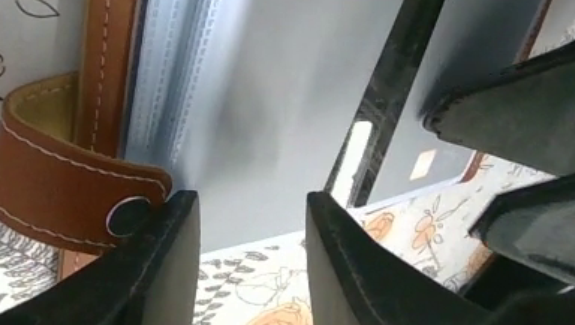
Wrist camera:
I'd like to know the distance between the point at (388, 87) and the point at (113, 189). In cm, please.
Roughly 8cm.
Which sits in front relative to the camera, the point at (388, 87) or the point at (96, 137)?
The point at (96, 137), by the look of it.
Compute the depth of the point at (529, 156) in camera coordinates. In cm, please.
20cm from the camera.
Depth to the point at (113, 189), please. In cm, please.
Maybe 12cm.
